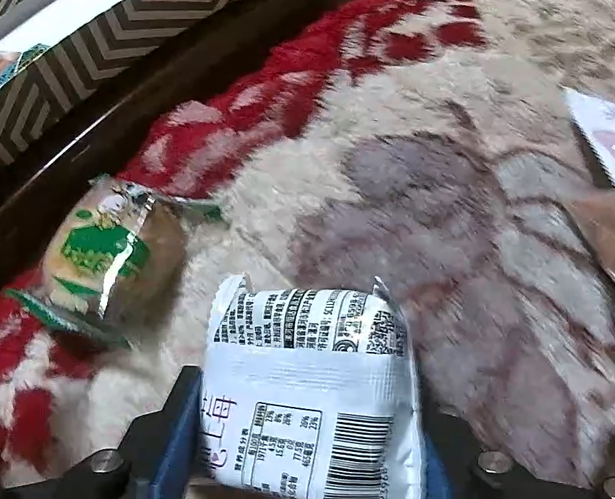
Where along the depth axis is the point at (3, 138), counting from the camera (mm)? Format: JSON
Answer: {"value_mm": 165}
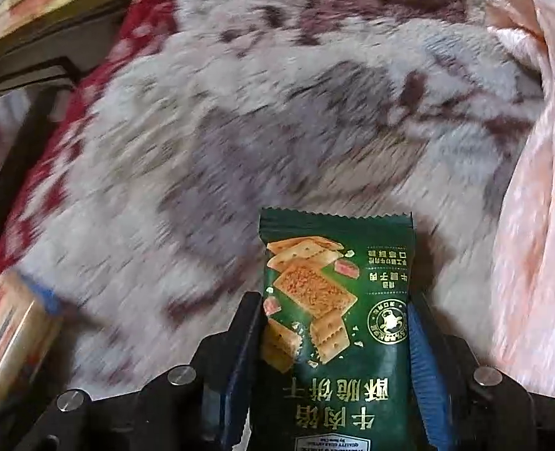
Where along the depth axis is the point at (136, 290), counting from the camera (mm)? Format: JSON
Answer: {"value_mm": 155}
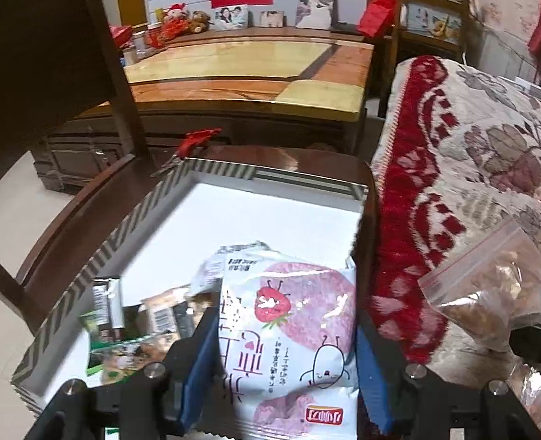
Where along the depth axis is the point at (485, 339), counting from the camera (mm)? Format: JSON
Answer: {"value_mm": 98}
